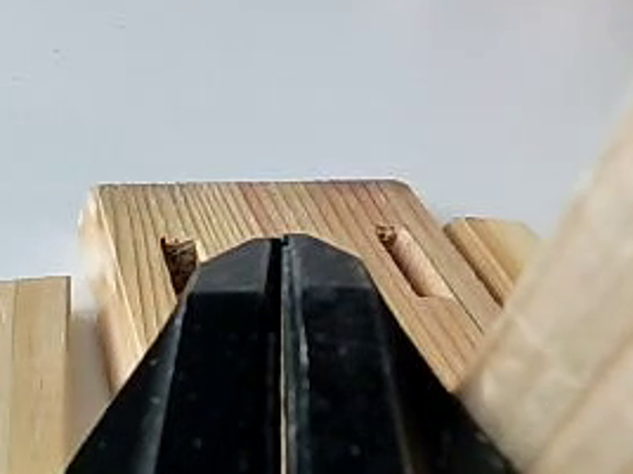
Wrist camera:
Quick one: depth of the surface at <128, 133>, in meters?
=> 0.313 meters
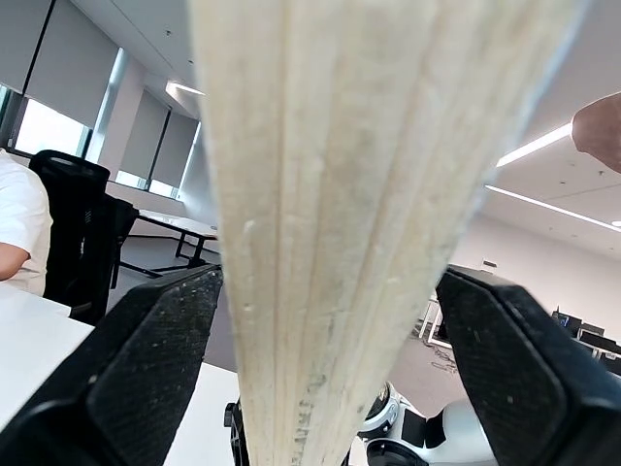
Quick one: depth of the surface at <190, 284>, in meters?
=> 0.078 meters
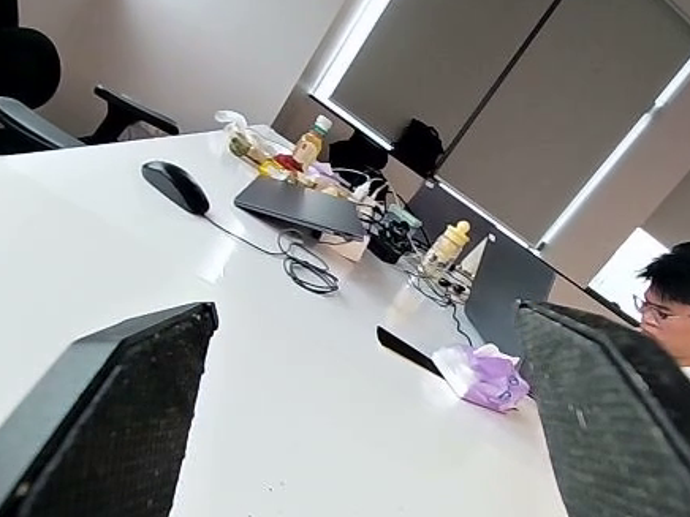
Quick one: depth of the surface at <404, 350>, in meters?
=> 0.702 meters
